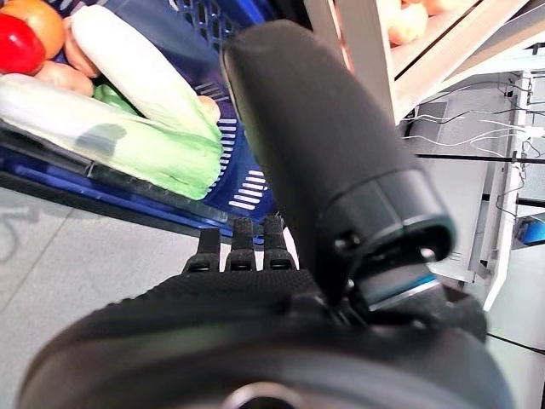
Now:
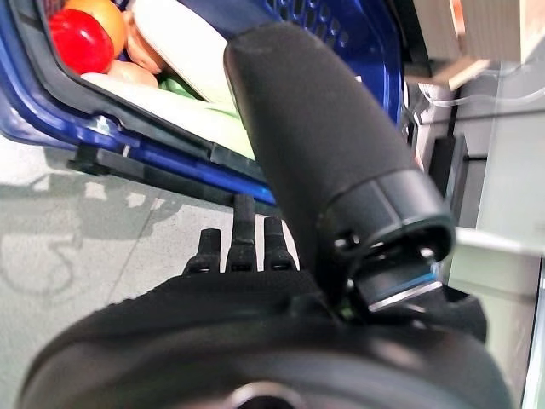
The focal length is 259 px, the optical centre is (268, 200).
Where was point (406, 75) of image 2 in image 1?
hidden
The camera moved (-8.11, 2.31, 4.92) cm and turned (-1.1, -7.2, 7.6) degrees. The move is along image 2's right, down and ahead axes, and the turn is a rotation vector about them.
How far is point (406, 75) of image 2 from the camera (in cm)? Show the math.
In image 1: hidden, so can't triangulate
Depth by eye ≈ 43.1 cm
